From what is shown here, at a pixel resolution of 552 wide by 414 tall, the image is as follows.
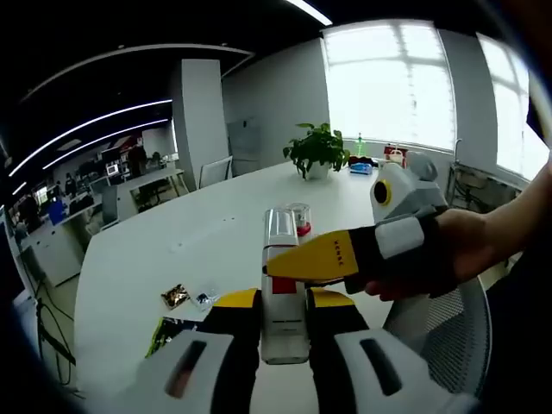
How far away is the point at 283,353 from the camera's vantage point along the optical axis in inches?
2.98

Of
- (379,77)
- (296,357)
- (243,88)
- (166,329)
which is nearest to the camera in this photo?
(296,357)

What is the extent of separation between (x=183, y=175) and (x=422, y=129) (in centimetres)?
381.5

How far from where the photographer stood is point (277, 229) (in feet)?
0.457

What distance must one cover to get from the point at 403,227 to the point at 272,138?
10.706ft

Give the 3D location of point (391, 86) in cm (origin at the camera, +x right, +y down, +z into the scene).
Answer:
(140.0, -150.3, 159.0)

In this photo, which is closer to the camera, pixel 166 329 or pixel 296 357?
pixel 296 357

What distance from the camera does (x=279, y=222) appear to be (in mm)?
145

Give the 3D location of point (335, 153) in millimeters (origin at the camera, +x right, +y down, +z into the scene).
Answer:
(310, -294, 940)

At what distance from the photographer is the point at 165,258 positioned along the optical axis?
1.562 feet

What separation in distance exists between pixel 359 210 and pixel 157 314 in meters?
0.726

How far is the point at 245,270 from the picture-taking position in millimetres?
426

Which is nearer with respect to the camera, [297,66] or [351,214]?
[351,214]

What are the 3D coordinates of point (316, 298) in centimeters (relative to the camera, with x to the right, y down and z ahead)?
(2.0, 5.1, 9.0)

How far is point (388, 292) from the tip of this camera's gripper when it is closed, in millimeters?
110

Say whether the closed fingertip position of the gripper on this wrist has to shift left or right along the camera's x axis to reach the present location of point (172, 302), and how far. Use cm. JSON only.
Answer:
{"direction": "left", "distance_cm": 24.4}

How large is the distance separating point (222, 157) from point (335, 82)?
7.334ft

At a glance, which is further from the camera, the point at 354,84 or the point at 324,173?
the point at 354,84

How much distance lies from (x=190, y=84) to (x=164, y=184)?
1.794 metres

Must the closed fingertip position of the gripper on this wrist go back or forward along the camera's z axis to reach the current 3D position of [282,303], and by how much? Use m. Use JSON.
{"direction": "back", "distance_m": 0.026}

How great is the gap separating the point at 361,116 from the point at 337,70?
0.776 m

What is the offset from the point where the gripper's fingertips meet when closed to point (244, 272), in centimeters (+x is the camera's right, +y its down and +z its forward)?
(-8.3, 11.1, 29.3)

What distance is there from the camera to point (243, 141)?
3571 millimetres

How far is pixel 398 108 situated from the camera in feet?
5.466

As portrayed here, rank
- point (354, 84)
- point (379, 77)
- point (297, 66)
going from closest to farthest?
point (379, 77) < point (354, 84) < point (297, 66)

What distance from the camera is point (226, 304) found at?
0.285ft

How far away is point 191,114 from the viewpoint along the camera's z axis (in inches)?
93.45
